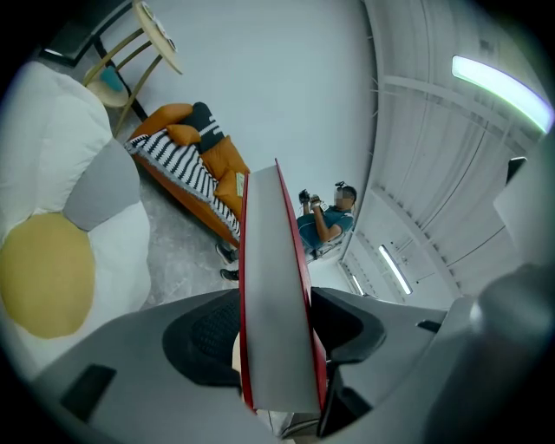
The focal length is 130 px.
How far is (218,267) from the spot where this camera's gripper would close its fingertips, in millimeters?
1337

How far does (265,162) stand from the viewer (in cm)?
160.8

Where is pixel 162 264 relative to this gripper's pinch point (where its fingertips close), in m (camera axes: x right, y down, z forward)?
(-0.780, 0.216, 0.579)

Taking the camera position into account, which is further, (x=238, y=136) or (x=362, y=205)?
(x=362, y=205)

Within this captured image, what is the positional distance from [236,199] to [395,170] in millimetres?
2673

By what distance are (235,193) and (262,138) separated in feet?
2.535

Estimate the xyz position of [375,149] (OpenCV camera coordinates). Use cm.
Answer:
(166.7, -128.4, 174.1)

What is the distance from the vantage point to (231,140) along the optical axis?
49.97 inches

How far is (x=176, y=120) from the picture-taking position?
2.504 ft

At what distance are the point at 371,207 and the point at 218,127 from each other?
381.3cm

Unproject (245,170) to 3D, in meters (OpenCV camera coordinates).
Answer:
(-0.364, -0.617, 1.397)

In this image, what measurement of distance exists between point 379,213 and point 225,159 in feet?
11.836

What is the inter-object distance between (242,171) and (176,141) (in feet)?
2.420

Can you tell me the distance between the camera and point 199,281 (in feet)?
3.044

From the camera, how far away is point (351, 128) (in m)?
1.560

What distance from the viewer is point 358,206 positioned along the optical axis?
3278 mm

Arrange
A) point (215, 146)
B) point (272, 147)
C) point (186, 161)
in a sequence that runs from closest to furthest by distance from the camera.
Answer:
point (186, 161) < point (215, 146) < point (272, 147)

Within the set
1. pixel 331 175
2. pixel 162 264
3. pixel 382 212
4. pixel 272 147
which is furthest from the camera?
pixel 382 212

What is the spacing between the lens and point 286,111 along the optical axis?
1204 mm

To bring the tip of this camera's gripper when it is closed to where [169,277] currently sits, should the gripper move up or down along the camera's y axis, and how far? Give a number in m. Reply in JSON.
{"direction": "down", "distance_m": 0.305}

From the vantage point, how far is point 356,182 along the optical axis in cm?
249.9

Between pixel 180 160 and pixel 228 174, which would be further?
pixel 228 174

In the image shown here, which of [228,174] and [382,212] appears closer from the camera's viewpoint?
[228,174]

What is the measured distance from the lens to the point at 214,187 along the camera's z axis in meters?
1.121

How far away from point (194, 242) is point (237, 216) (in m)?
0.485

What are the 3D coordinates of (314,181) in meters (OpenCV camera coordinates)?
(0.618, -0.734, 2.119)

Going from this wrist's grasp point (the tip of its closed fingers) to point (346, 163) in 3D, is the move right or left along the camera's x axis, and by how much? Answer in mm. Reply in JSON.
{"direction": "right", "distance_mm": 1201}
